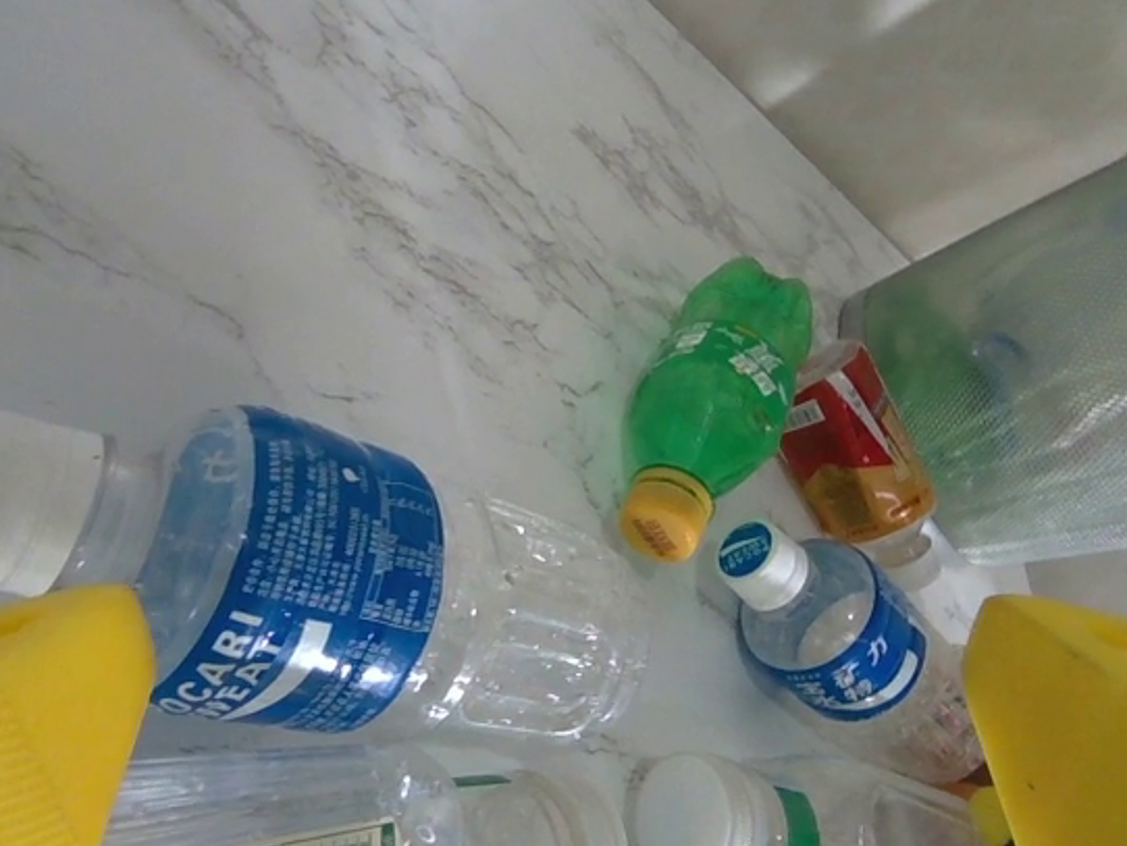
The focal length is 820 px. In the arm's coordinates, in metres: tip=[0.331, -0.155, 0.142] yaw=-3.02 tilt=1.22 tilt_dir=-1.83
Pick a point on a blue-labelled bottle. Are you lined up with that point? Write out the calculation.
Blue-labelled bottle: at (327, 589)
Going straight down, the gripper lands at: (218, 707)
Gap right in the picture ≈ 0.009 m
Gap up in the picture ≈ 0.021 m
Picture right, in the arm's axes = (cos(yaw), sin(yaw)) = (cos(-3.02), sin(-3.02)) = (-0.993, -0.121)
Picture up, in the arm's axes = (-sin(yaw), cos(yaw)) = (0.121, -0.993)
Move = gap right × picture right + gap up × picture up = 0.009 × (-0.993, -0.121) + 0.021 × (0.121, -0.993) = (-0.006, -0.022) m
Target = tip + move = (0.331, -0.155) + (-0.006, -0.022) = (0.325, -0.177) m
Distance to move = √((-0.006)² + (-0.022)²) = 0.023 m
Lined up (within 0.02 m)? 0.023 ≥ 0.02, so no
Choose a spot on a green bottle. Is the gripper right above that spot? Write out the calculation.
Green bottle: at (710, 404)
Going straight down, the gripper lands at: (218, 707)
Gap right in the picture ≈ 0.164 m
Gap up in the picture ≈ 0.129 m
Picture right, in the arm's axes = (cos(yaw), sin(yaw)) = (cos(-3.02), sin(-3.02)) = (-0.993, -0.121)
Picture up, in the arm's axes = (-sin(yaw), cos(yaw)) = (0.121, -0.993)
Move = gap right × picture right + gap up × picture up = 0.164 × (-0.993, -0.121) + 0.129 × (0.121, -0.993) = (-0.147, -0.148) m
Target = tip + move = (0.331, -0.155) + (-0.147, -0.148) = (0.184, -0.303) m
Distance to move = √((-0.147)² + (-0.148)²) = 0.209 m
Lined up (within 0.02 m)? 0.209 ≥ 0.02, so no
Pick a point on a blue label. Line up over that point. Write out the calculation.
Blue label: at (317, 632)
Going straight down, the gripper lands at: (218, 707)
Gap right in the picture ≈ 0.011 m
Gap up in the picture ≈ 0.014 m
Picture right, in the arm's axes = (cos(yaw), sin(yaw)) = (cos(-3.02), sin(-3.02)) = (-0.993, -0.121)
Picture up, in the arm's axes = (-sin(yaw), cos(yaw)) = (0.121, -0.993)
Move = gap right × picture right + gap up × picture up = 0.011 × (-0.993, -0.121) + 0.014 × (0.121, -0.993) = (-0.009, -0.015) m
Target = tip + move = (0.331, -0.155) + (-0.009, -0.015) = (0.322, -0.170) m
Distance to move = √((-0.009)² + (-0.015)²) = 0.017 m
Lined up to begin with (within 0.02 m)? 0.017 < 0.02, so yes
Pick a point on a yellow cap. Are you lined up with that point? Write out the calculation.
Yellow cap: at (668, 506)
Going straight down, the gripper lands at: (218, 707)
Gap right in the picture ≈ 0.147 m
Gap up in the picture ≈ 0.086 m
Picture right, in the arm's axes = (cos(yaw), sin(yaw)) = (cos(-3.02), sin(-3.02)) = (-0.993, -0.121)
Picture up, in the arm's axes = (-sin(yaw), cos(yaw)) = (0.121, -0.993)
Move = gap right × picture right + gap up × picture up = 0.147 × (-0.993, -0.121) + 0.086 × (0.121, -0.993) = (-0.136, -0.103) m
Target = tip + move = (0.331, -0.155) + (-0.136, -0.103) = (0.195, -0.258) m
Distance to move = √((-0.136)² + (-0.103)²) = 0.171 m
Lined up (within 0.02 m)? 0.171 ≥ 0.02, so no
